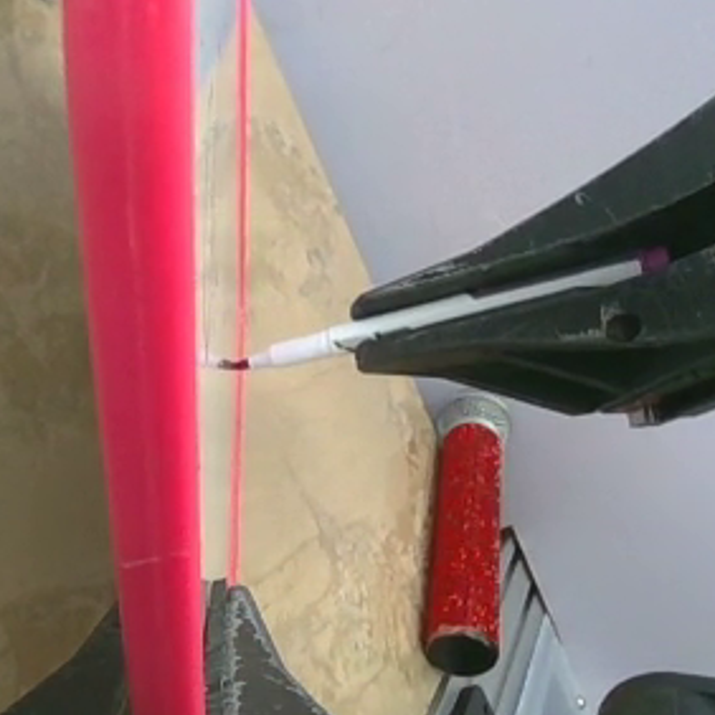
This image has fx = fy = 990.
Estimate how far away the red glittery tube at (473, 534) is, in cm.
59.7
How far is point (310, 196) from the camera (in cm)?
61.7
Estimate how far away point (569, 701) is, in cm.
71.9
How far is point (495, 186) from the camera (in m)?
0.65
